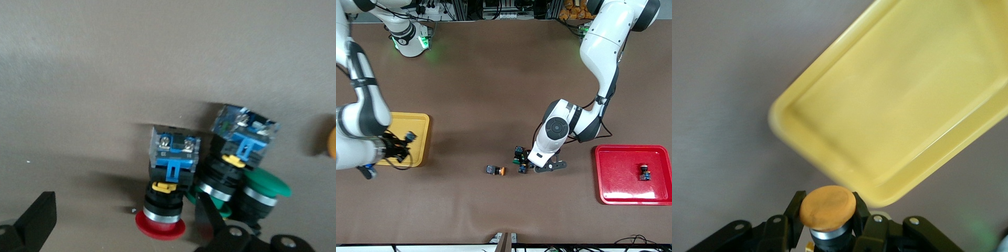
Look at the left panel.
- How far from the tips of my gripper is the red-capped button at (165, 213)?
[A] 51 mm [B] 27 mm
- [B]
